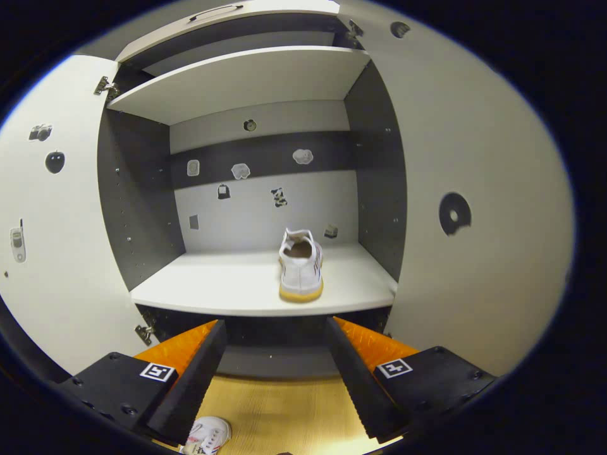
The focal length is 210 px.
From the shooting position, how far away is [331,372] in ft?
0.97

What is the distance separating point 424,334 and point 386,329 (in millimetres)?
118

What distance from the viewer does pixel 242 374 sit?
0.933ft

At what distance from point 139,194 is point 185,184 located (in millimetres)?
155

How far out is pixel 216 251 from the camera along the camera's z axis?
0.51 m

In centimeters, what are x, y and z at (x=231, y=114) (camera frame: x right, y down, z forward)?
(-17.5, -34.4, 42.9)

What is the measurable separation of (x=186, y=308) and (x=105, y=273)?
0.527 feet

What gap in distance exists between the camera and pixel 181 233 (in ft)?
1.63

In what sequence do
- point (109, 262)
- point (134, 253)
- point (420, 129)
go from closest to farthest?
1. point (420, 129)
2. point (109, 262)
3. point (134, 253)

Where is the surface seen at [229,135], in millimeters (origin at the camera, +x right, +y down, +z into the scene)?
(-182, -273, 445)

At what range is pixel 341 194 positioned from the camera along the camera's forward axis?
1.664 ft

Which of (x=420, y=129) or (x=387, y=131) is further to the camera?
(x=387, y=131)

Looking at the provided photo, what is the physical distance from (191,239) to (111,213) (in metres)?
0.28

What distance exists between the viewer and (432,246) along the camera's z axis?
0.593 ft

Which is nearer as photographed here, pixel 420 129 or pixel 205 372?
pixel 205 372

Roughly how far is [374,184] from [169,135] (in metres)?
0.55

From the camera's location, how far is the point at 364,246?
1.582 ft

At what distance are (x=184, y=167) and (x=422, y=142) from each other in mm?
532

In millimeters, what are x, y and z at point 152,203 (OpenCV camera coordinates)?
(-349, -67, 370)

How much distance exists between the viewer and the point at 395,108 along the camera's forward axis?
0.640ft

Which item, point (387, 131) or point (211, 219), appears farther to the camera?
point (211, 219)

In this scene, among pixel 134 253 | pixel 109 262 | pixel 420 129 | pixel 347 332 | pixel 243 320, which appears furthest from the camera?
pixel 243 320

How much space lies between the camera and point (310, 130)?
46.7 centimetres
